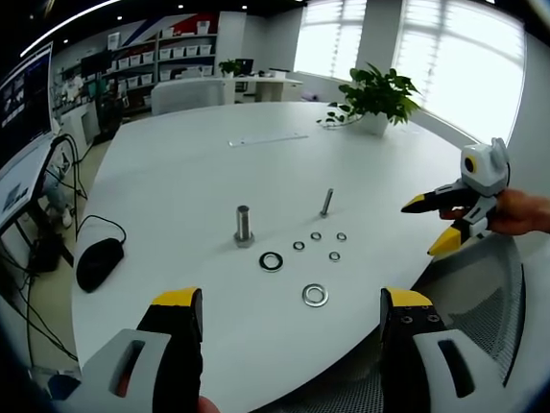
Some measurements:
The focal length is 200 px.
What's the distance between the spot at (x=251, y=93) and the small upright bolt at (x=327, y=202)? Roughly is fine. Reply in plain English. Roughly 395 centimeters.
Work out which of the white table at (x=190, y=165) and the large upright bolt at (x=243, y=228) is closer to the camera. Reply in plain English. The large upright bolt, I think.
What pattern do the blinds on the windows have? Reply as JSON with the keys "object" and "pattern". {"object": "window blinds", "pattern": "horizontal stripes"}
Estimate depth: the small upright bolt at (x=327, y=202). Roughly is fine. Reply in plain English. That's 36 centimeters.
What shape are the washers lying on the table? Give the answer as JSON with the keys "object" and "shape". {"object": "washers", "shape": "ring"}
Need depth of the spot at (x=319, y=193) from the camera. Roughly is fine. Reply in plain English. Roughly 44 centimeters.
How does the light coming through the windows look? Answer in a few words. Very bright and overexposed
